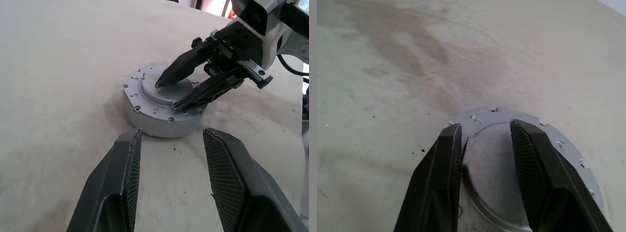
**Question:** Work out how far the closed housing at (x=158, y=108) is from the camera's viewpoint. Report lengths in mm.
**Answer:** 191

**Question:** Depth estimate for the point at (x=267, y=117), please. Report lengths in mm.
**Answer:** 249

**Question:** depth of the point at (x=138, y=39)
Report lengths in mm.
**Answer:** 375

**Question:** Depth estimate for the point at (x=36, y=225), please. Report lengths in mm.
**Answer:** 128

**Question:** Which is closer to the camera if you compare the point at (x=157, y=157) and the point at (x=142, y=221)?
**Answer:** point at (x=142, y=221)

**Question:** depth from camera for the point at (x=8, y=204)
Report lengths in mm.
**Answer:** 136

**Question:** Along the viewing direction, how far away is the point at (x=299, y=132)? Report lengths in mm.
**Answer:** 236

